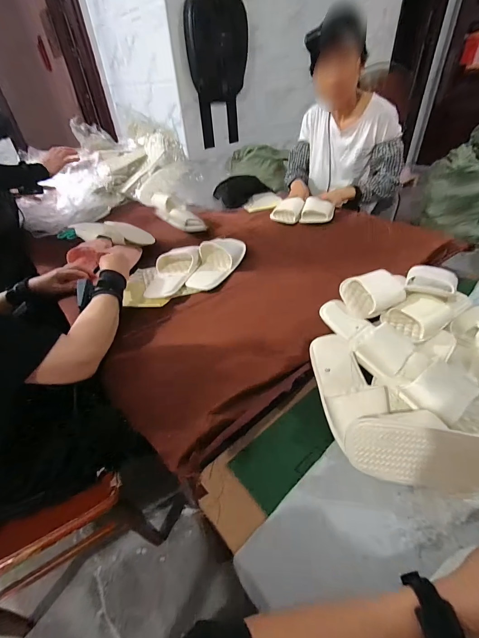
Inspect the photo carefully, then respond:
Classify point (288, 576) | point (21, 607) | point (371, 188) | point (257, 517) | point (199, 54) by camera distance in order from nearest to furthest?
point (288, 576)
point (257, 517)
point (21, 607)
point (371, 188)
point (199, 54)

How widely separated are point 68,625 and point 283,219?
1.408 metres

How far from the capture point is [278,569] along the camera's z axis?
386 millimetres

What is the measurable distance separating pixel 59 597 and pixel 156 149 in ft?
5.677

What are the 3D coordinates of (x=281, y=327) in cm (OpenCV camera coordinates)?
(8.7, 1.8, 61.0)

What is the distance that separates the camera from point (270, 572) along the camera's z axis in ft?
1.258

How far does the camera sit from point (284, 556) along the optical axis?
0.395 meters

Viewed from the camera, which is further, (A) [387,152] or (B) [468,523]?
(A) [387,152]

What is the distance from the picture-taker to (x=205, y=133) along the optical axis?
7.510 ft

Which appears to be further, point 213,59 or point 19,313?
point 213,59

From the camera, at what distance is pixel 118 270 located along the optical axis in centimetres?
67.4

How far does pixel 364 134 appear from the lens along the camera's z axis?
108.8 centimetres

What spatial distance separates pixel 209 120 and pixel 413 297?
227.0 cm

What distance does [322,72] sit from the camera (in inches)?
39.22

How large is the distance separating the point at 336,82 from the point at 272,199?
0.429 metres

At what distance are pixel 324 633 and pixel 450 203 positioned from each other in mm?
2630

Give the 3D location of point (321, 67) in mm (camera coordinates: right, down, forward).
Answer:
(274, -841, 983)

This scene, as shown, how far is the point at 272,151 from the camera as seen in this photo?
243.2cm

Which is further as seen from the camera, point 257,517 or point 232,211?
point 232,211

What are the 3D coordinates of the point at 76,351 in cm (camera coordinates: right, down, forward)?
(-28.4, 5.6, 51.3)

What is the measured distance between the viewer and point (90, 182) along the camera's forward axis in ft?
3.626

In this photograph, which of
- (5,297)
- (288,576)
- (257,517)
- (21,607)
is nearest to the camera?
(288,576)

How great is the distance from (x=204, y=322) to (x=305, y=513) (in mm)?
380
